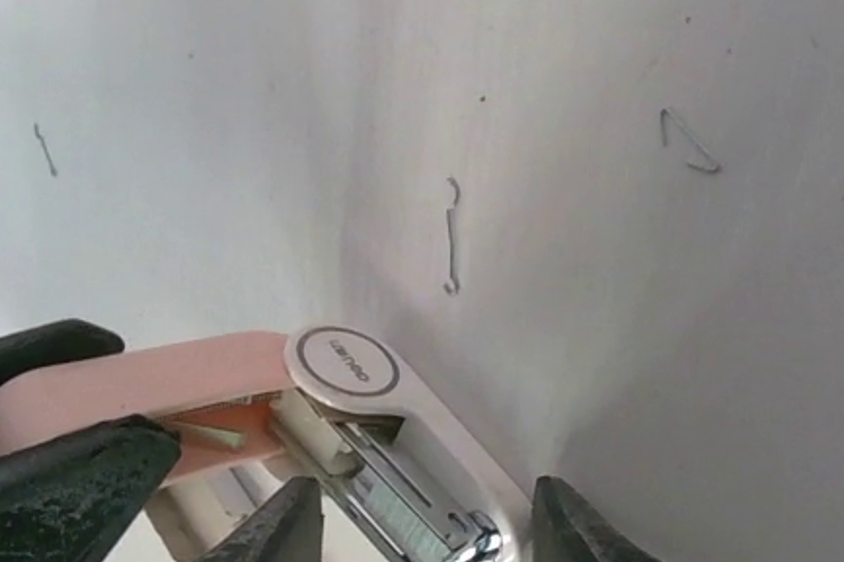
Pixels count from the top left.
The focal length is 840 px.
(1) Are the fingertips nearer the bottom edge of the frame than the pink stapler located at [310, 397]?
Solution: Yes.
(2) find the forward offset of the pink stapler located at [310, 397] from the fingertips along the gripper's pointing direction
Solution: 11 millimetres from the fingertips.
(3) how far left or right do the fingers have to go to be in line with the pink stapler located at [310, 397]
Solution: Approximately 20 millimetres left.
